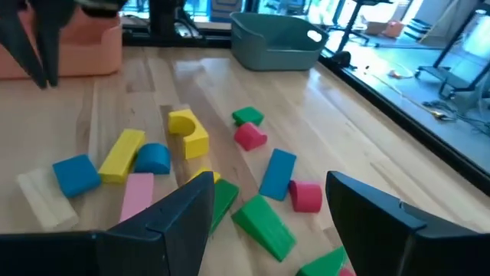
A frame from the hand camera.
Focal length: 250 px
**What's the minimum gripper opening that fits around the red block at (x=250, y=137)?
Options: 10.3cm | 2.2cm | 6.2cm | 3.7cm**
3.7cm

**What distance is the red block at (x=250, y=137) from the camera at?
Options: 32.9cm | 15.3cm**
32.9cm

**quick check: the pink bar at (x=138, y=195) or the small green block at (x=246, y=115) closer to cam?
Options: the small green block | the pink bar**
the pink bar

